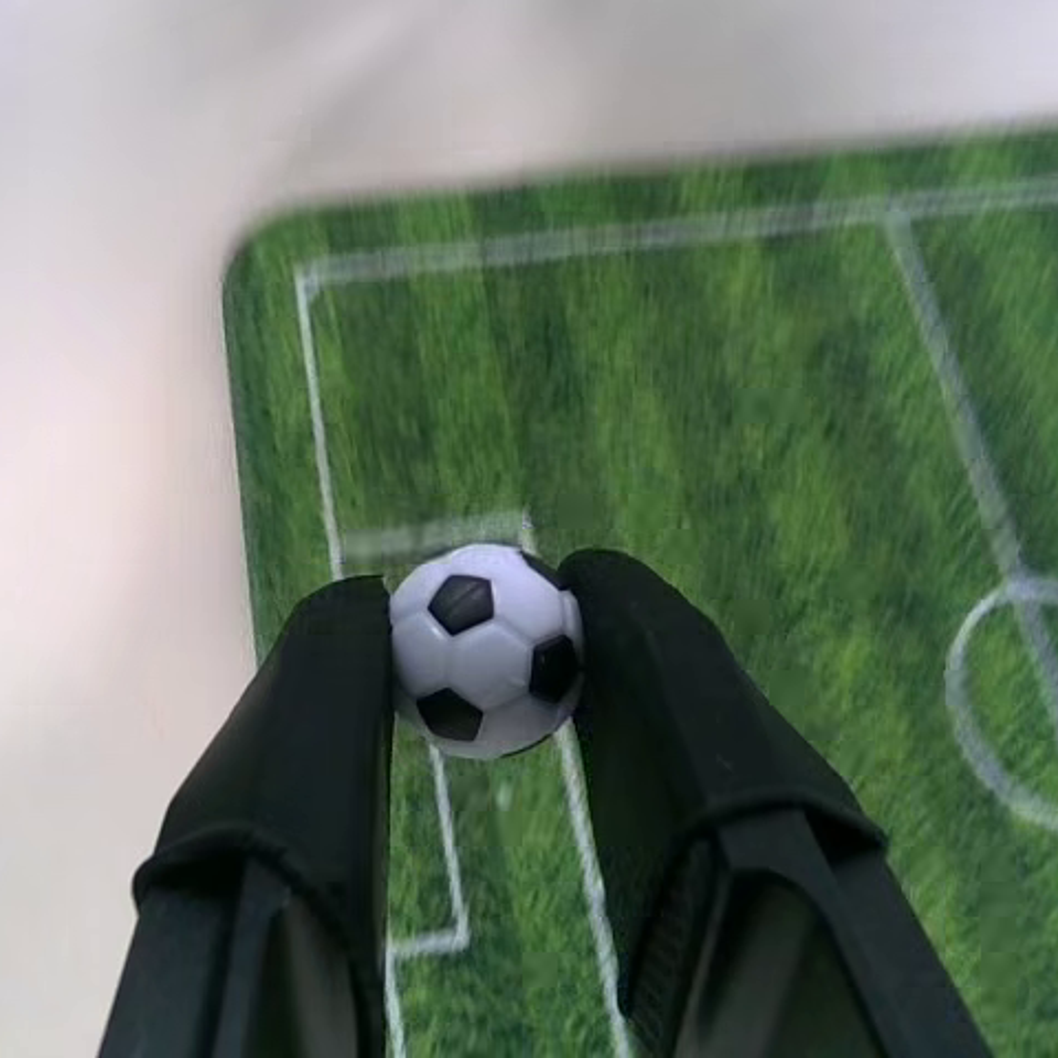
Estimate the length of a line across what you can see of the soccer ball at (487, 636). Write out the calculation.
Real span ≈ 2.2 cm
Edge pixels: (487, 543), (487, 759)
Span in the image = 759 − 543 = 216 px
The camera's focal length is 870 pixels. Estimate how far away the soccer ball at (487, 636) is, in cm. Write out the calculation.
Distance from the camera = focal length × real span ÷ span in the image = 870 × 2.2 ÷ 216 = 8.9 cm
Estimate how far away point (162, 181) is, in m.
0.17
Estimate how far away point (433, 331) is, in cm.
16.1
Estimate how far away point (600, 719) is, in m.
0.08
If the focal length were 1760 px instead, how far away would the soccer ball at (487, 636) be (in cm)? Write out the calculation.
Distance from the camera = focal length × real span ÷ span in the image = 1760 × 2.2 ÷ 216 = 17.9 cm
